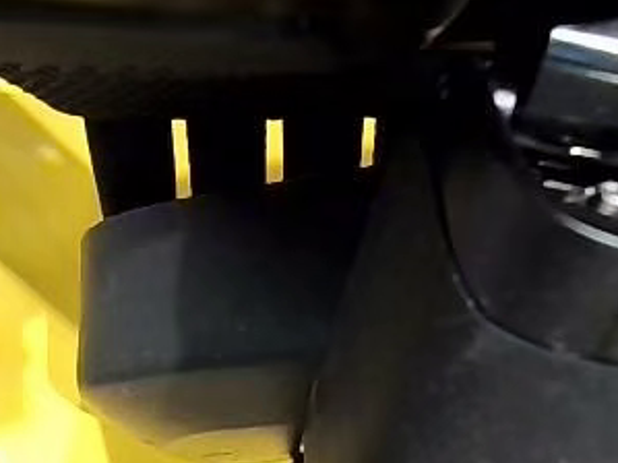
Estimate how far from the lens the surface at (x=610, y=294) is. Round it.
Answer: 5 cm
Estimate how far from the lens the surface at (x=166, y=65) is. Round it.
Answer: 6 cm
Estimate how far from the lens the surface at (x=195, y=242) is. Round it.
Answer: 9 cm
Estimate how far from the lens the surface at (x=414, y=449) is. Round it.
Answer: 6 cm
